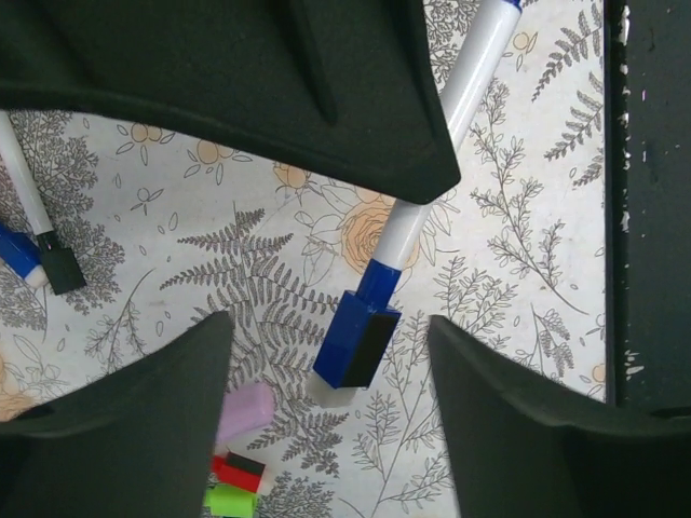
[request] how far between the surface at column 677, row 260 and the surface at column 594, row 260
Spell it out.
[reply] four centimetres
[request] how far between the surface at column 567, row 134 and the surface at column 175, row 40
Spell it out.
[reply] twenty-one centimetres
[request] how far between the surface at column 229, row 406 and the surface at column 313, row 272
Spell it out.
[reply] eight centimetres
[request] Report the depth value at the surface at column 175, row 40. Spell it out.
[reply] seven centimetres
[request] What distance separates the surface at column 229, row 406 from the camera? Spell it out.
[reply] twenty-four centimetres
